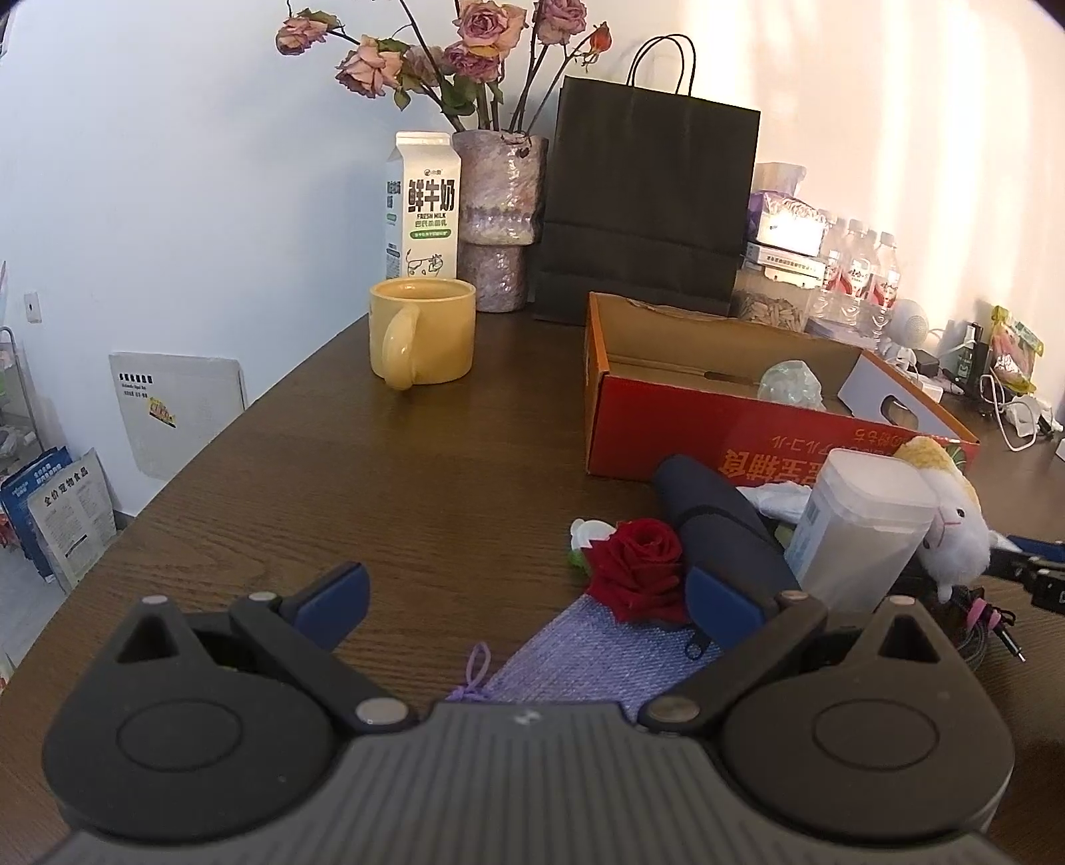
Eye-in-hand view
distance between the yellow mug seen at 419,319 and the milk carton seen at 423,172 (cm) ... 24.6
Euclidean distance the red box seen at 671,394 to the black paper bag seen at 649,175 (cm) ... 40.3
breadth of the yellow mug (cm) ... 9.3
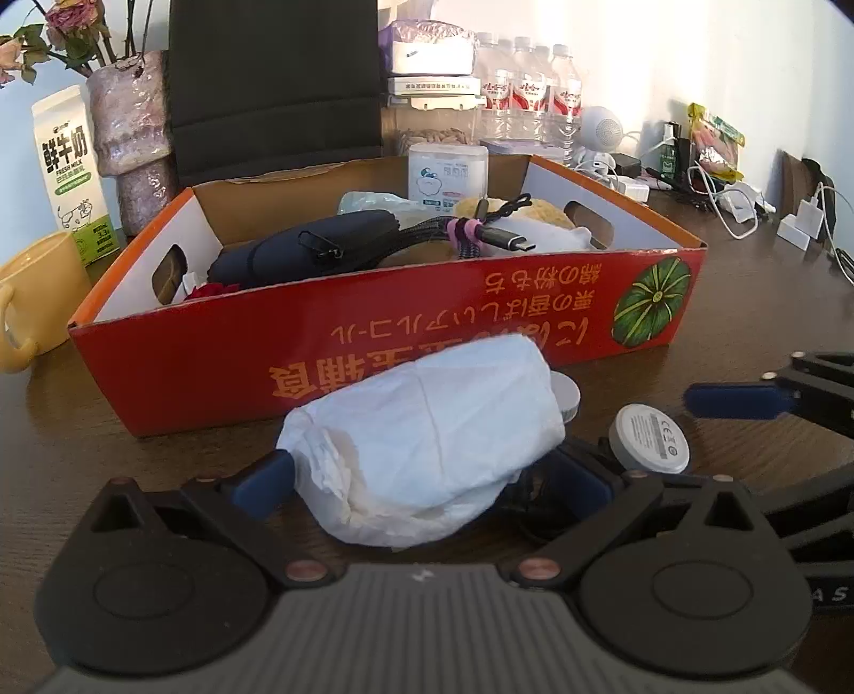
distance between the white cloth seen at 404,454 and the red cardboard box seen at 253,353 (cm) ... 7.9
breadth of the white cloth seen at 404,454 (cm) ... 5.7
